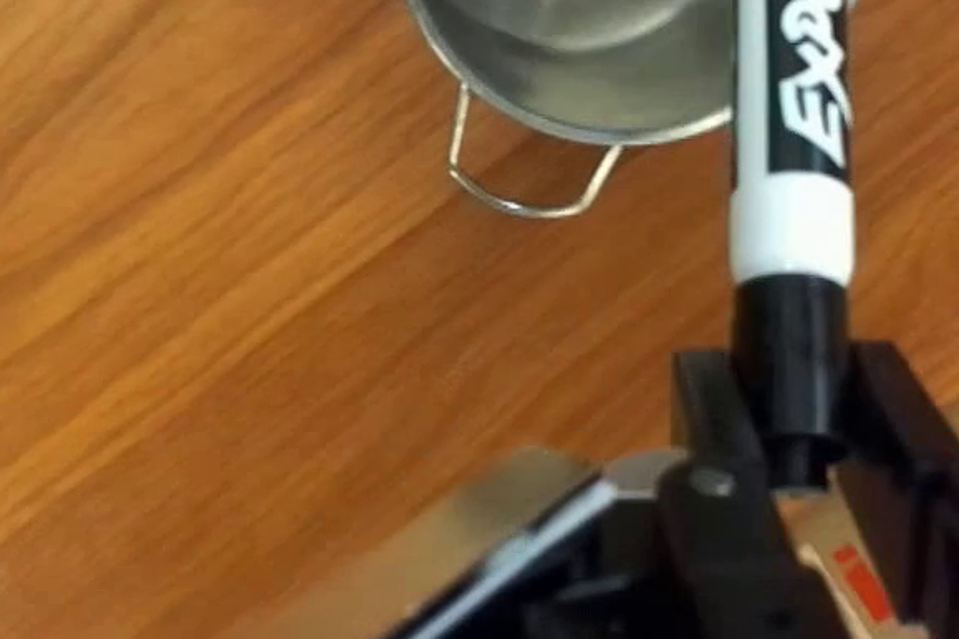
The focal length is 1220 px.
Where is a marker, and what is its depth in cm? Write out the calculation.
Position in the image: (794, 206)
Opposite edges: (734, 110), (848, 110)
Size in the image = 848 − 734 = 114 px
Actual size ≈ 1.6 cm
Distance from the camera = focal length × actual size ÷ size in the image = 1220 × 1.6 ÷ 114 = 17.1 cm
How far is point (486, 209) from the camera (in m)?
0.314
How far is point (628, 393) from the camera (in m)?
0.344
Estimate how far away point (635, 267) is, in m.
0.329
